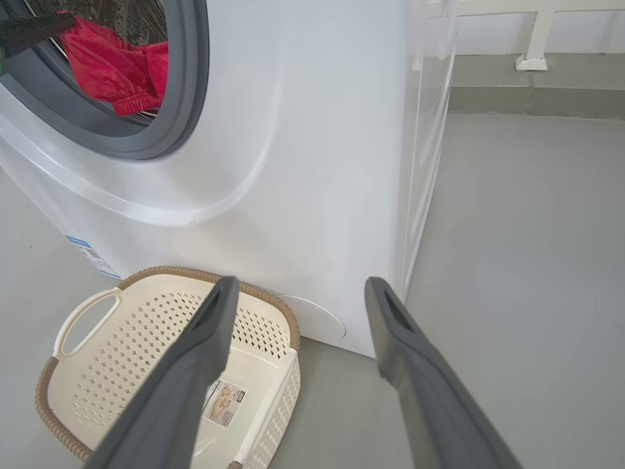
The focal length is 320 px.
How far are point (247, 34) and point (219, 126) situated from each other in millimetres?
81

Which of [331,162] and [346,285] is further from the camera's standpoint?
[346,285]

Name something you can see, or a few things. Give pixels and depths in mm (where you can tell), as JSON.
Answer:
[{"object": "white post", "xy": [541, 39], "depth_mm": 745}, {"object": "washing machine", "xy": [297, 163], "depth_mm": 226}, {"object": "grey ring", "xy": [187, 98]}]

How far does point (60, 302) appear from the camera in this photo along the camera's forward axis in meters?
0.598

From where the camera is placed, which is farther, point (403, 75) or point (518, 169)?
point (518, 169)

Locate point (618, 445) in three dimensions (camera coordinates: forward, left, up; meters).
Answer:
(0.334, -0.322, -0.222)

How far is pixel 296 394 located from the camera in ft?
1.269

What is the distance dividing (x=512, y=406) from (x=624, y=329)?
19.1 cm

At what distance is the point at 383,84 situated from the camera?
6.58 inches

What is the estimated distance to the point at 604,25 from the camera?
0.751 m

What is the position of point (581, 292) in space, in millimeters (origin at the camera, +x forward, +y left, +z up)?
(461, -376, -81)

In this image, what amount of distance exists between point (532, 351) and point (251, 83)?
455 millimetres

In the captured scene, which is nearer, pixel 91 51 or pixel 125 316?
pixel 91 51

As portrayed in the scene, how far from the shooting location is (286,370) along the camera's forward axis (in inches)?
11.83

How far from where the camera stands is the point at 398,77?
0.163 meters

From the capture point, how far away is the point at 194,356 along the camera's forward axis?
69 mm

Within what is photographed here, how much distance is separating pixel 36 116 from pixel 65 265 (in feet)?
1.514

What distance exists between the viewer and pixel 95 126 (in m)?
0.346
